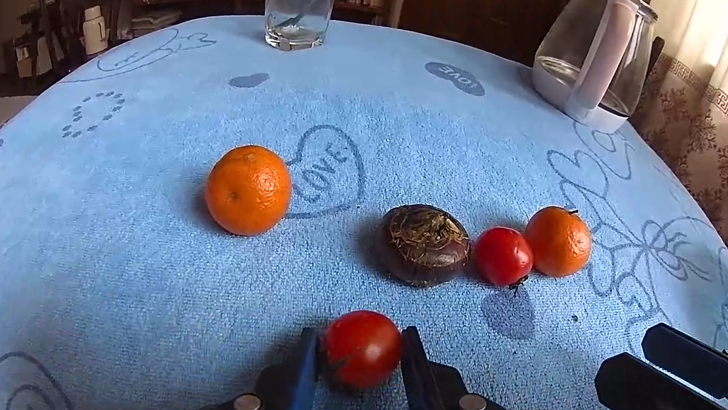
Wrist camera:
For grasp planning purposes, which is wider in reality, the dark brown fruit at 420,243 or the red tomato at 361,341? dark brown fruit
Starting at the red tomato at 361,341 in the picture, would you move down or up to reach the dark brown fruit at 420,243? up
